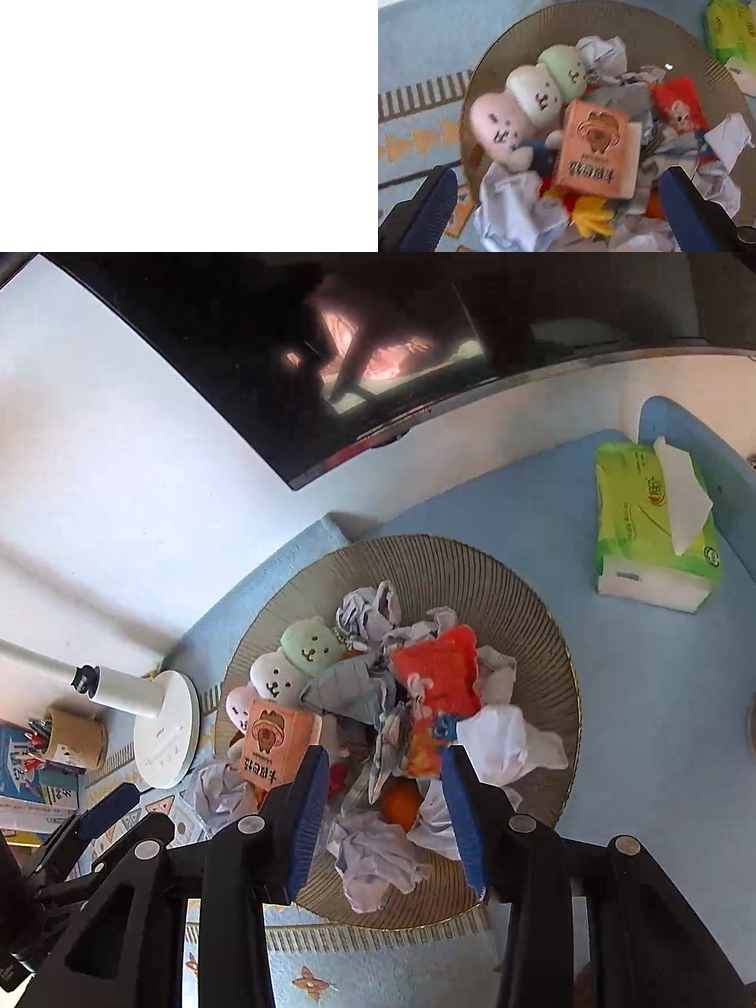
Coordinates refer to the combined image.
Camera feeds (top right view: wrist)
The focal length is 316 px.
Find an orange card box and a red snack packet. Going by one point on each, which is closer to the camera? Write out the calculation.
Orange card box: pixel (596, 152), depth ≈ 19.2 cm
Red snack packet: pixel (679, 101), depth ≈ 26.2 cm
Comparison: 19.2 < 26.2
Answer: orange card box
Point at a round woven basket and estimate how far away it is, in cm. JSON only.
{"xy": [666, 32], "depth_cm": 30.9}
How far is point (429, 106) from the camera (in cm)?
28.0
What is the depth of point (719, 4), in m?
0.411
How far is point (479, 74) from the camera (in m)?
0.229
